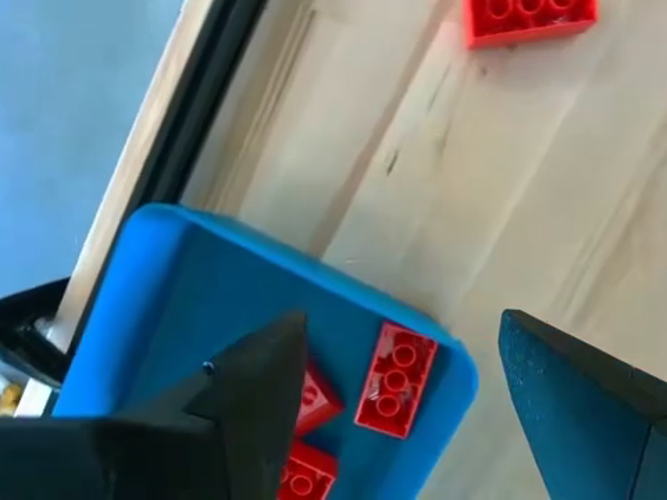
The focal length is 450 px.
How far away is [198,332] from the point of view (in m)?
0.297

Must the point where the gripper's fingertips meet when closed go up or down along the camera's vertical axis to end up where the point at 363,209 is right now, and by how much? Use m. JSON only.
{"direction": "up", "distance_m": 0.045}

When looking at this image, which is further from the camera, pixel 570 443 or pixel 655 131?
pixel 655 131

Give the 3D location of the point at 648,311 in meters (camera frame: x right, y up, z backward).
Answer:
(0.188, -0.037, -0.252)

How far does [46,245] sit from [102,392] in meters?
1.220

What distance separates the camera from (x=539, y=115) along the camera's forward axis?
0.249 m

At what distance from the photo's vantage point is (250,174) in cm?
28.2

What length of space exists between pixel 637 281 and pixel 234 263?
24.4 cm

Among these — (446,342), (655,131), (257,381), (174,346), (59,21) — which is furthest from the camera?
(59,21)

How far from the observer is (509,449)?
0.908 feet

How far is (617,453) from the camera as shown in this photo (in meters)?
0.063

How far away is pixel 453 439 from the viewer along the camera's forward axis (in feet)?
0.926

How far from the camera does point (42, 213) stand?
1.297 m

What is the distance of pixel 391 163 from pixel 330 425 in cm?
17.2

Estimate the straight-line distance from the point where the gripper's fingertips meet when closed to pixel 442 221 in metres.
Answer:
0.168

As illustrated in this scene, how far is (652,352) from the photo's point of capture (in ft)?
0.835

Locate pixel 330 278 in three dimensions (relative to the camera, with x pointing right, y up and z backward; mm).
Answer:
(-1, -15, -233)

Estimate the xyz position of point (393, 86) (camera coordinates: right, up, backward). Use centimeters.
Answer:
(3.6, 9.5, -26.1)

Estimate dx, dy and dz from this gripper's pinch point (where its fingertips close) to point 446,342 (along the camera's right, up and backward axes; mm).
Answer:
(34, -23, -99)

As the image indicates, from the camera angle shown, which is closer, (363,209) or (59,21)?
(363,209)

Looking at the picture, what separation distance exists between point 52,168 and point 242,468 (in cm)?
144.2

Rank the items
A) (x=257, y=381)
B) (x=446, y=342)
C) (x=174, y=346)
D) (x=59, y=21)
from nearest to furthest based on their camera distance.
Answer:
(x=257, y=381), (x=446, y=342), (x=174, y=346), (x=59, y=21)

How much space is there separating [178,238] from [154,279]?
0.028 metres

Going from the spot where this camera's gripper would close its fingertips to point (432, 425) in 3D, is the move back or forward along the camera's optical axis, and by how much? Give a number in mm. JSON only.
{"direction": "forward", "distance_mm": 130}

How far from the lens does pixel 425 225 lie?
10.54 inches

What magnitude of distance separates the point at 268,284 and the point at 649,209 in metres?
0.231
